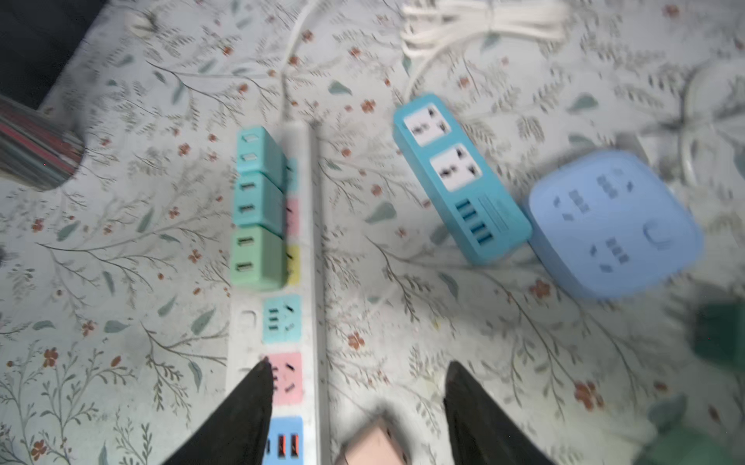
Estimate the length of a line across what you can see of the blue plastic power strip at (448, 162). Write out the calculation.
Physical span ≈ 15.8 cm
Endpoints: (410, 102), (505, 252)
Apparent span = √((505 - 410)² + (252 - 102)²) = 178 px
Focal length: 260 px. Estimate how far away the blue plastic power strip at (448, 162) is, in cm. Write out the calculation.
Distance from the camera = focal length × physical span / apparent span = 260 × 15.8 / 178 = 23.1 cm
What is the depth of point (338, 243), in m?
0.262
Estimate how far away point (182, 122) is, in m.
0.343
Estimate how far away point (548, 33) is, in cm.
28.1
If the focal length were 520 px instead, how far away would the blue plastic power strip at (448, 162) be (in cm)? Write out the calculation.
Distance from the camera = focal length × physical span / apparent span = 520 × 15.8 / 178 = 46.2 cm
